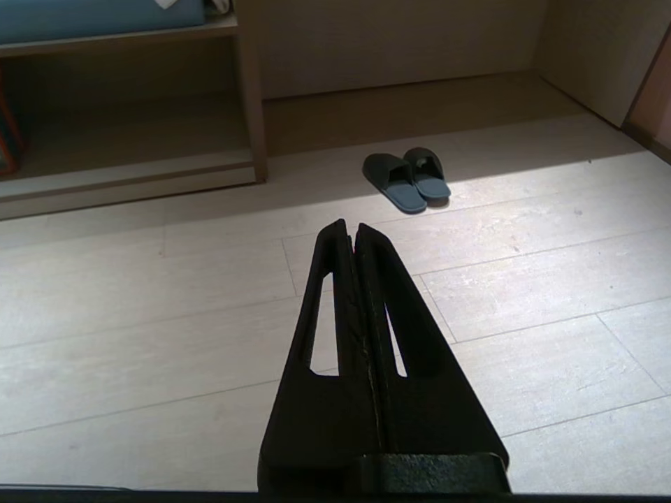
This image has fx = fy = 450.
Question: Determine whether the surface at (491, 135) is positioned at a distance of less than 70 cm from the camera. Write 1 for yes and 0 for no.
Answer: 0

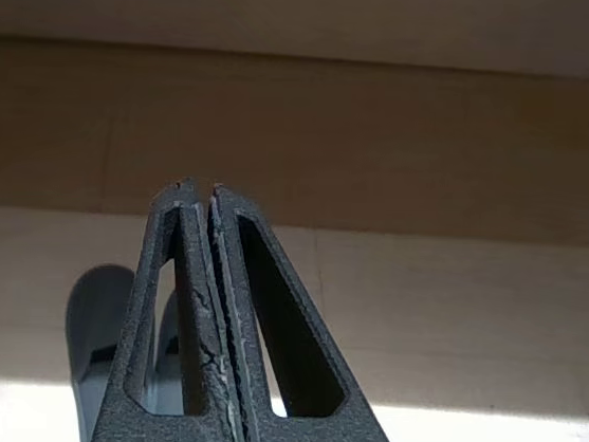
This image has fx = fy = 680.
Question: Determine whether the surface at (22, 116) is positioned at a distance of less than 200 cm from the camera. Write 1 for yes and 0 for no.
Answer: 1

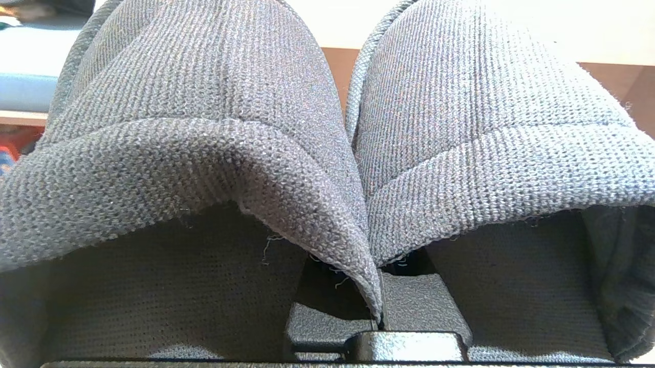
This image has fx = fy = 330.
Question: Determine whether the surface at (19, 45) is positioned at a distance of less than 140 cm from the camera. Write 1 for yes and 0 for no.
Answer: 1

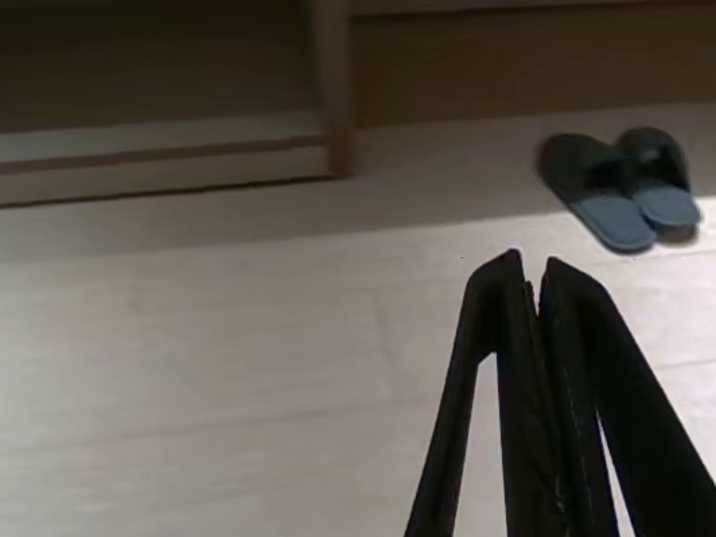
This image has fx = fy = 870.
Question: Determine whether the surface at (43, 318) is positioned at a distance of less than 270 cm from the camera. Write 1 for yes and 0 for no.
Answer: 1

